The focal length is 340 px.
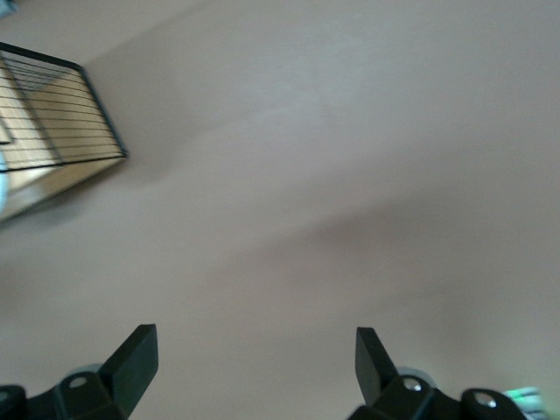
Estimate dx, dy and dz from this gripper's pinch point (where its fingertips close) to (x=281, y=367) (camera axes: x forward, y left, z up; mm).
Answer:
(462, -9, -231)

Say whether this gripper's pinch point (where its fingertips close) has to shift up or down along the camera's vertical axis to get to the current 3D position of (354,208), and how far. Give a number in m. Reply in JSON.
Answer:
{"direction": "up", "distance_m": 0.064}

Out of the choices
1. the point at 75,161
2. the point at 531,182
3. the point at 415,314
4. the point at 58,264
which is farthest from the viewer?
the point at 58,264

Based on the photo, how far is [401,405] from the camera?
96 millimetres

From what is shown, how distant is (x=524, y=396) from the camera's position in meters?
0.582

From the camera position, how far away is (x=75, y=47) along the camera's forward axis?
529 mm

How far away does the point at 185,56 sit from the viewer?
51.3 cm

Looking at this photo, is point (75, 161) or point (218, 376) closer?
point (75, 161)

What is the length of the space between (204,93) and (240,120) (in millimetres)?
69

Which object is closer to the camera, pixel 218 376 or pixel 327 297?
pixel 327 297

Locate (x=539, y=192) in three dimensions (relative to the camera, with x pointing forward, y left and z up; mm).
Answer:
(498, -382, 29)

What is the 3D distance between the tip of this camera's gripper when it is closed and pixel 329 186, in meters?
0.392

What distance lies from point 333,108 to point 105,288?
0.522 m

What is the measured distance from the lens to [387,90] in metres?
0.490

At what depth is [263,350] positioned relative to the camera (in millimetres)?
622

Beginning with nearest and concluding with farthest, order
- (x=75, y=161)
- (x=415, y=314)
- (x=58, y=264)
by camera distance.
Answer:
(x=75, y=161) < (x=415, y=314) < (x=58, y=264)

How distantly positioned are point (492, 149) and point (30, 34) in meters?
0.732

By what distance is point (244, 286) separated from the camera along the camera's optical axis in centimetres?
59.4

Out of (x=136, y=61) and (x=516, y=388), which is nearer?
(x=136, y=61)

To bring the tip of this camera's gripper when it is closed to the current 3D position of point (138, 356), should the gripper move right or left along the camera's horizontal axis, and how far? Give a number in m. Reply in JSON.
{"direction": "left", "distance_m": 0.045}

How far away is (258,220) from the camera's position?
562mm

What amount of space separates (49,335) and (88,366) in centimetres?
10.0

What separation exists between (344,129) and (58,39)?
0.471m

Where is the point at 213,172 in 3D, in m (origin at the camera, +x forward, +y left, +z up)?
(0.552, 0.113, 0.063)

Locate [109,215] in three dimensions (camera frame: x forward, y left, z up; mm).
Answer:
(593, 304, -8)

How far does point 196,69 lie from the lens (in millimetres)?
515

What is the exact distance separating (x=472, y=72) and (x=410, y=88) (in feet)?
0.280
